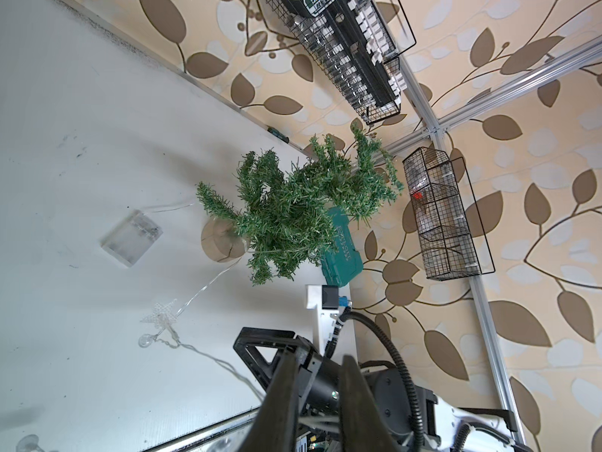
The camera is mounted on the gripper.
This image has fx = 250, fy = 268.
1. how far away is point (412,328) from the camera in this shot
around 81.2 centimeters
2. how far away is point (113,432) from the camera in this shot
around 38.7 centimeters
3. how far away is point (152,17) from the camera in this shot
around 54.5 centimeters
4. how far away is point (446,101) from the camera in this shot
around 77.5 centimeters
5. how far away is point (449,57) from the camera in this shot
around 63.7 centimeters
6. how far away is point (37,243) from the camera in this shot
around 38.5 centimeters
